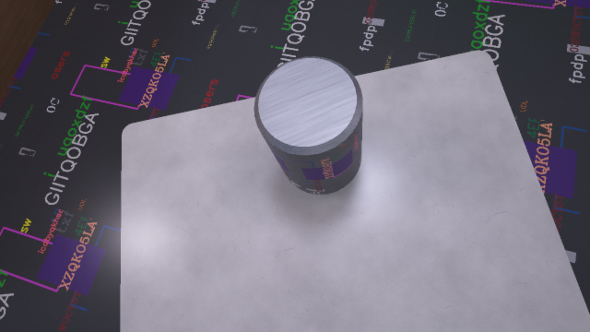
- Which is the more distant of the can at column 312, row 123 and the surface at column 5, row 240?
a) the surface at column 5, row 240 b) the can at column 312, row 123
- a) the surface at column 5, row 240
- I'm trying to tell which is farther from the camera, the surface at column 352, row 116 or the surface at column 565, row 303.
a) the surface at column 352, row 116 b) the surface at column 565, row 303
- b) the surface at column 565, row 303
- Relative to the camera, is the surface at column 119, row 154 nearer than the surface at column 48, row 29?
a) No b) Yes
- b) Yes
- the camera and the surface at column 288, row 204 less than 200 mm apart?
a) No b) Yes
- a) No
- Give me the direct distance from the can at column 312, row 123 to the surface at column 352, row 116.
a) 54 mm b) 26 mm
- b) 26 mm
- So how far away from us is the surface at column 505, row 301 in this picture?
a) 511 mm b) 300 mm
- b) 300 mm
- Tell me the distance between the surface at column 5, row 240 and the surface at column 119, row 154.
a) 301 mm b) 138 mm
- b) 138 mm
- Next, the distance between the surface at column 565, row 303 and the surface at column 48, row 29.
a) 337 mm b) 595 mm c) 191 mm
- b) 595 mm
